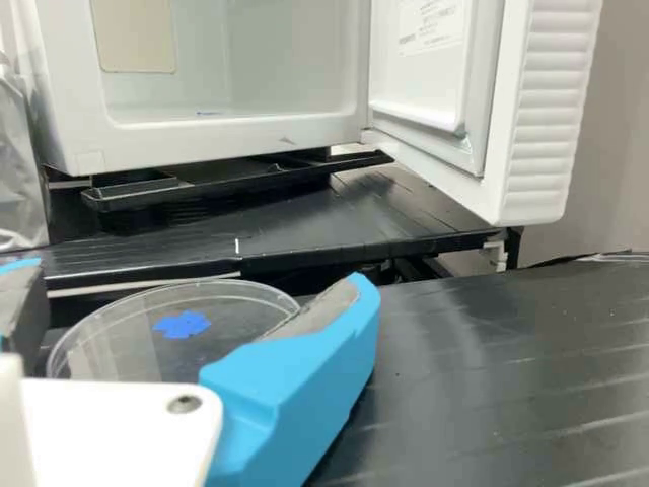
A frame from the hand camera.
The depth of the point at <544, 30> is 18.7 centimeters.
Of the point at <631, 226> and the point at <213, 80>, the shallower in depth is the point at <631, 226>.
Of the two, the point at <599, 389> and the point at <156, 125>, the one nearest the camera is the point at <599, 389>.
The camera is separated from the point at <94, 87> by 33.0 centimeters.
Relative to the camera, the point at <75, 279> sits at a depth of 26.9 centimeters.
